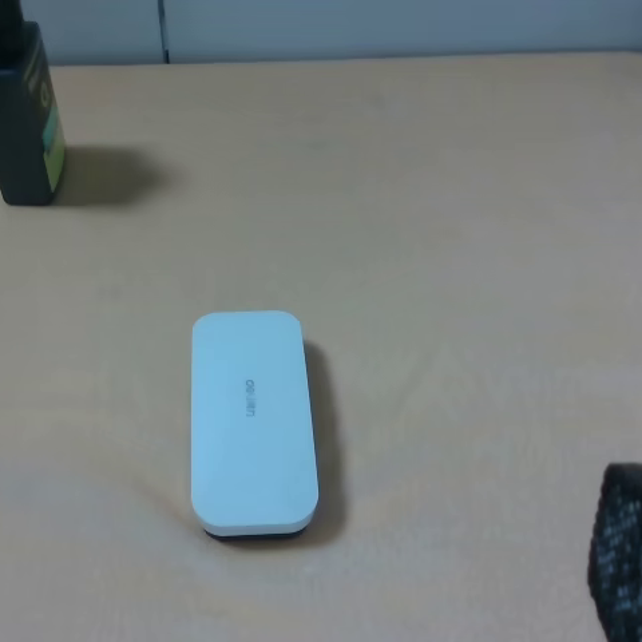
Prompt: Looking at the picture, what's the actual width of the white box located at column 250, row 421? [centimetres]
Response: Approximately 5.7 cm

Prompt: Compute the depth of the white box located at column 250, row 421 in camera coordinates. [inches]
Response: Approximately 15.2 in

